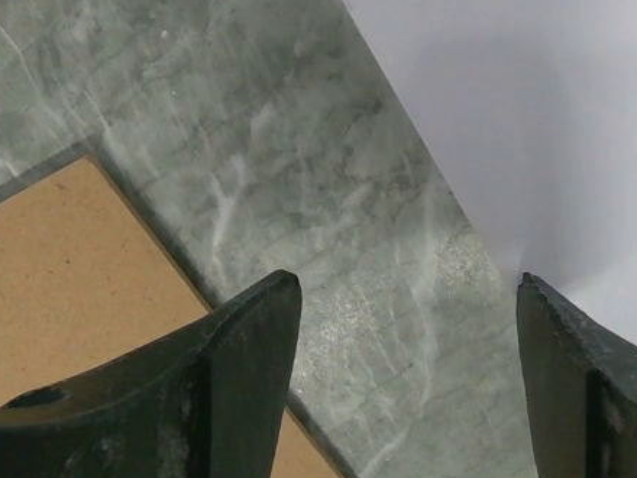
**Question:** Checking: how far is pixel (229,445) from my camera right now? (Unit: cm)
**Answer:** 10.3 centimeters

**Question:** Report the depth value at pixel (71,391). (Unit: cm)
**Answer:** 8.6 centimeters

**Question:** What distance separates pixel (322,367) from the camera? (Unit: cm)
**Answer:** 18.7 centimeters

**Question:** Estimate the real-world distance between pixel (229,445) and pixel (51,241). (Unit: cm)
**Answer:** 9.3 centimeters

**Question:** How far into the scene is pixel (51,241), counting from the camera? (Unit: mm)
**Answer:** 172 millimeters

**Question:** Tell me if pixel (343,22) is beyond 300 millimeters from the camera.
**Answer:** no

